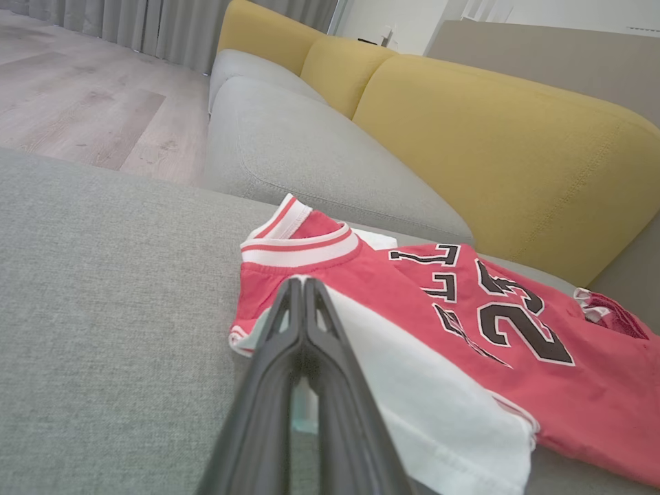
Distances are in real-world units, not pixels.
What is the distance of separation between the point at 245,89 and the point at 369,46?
2.877 feet

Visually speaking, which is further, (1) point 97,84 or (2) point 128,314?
(1) point 97,84

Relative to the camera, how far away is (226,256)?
247mm

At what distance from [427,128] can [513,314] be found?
0.906 meters

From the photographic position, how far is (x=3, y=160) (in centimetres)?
25.8

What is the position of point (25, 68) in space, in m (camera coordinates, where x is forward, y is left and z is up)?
(1.469, 1.469, 0.874)

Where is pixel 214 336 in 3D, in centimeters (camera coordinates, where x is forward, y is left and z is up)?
(17.9, 6.4, -4.9)

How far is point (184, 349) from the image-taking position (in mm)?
165

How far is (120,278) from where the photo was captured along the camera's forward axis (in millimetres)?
187

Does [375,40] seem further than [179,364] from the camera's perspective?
Yes

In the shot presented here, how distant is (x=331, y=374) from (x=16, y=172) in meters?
0.321

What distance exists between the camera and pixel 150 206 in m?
0.272

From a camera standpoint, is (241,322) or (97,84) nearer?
(241,322)

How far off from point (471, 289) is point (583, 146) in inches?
22.39

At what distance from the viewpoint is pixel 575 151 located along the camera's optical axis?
2.238 feet

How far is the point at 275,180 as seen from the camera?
0.561 meters

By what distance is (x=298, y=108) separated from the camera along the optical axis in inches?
41.11

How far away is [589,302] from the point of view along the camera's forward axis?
41.8cm

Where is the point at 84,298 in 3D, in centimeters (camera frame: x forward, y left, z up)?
(16.5, 13.1, -2.7)

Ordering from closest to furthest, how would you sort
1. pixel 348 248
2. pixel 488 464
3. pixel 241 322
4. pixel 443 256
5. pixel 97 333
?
pixel 488 464
pixel 97 333
pixel 241 322
pixel 348 248
pixel 443 256

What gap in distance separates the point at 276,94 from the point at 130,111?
2.776 feet

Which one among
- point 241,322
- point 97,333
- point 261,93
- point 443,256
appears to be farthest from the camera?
point 261,93

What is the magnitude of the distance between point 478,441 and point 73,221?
0.873 feet
